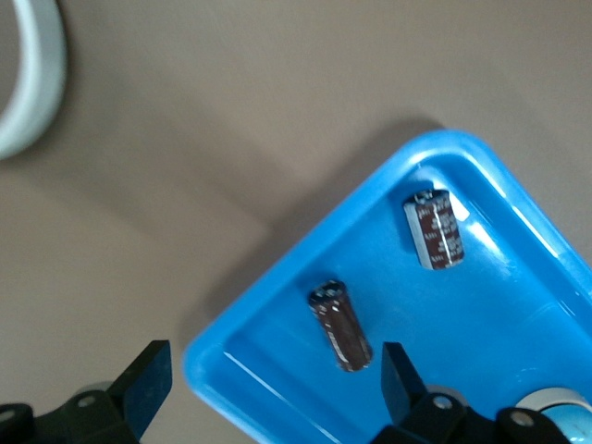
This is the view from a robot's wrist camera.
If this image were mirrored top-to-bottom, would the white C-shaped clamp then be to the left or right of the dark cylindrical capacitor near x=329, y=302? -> left
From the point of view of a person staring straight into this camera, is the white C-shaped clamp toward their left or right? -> right
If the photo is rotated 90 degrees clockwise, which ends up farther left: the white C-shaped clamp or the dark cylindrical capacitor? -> the dark cylindrical capacitor
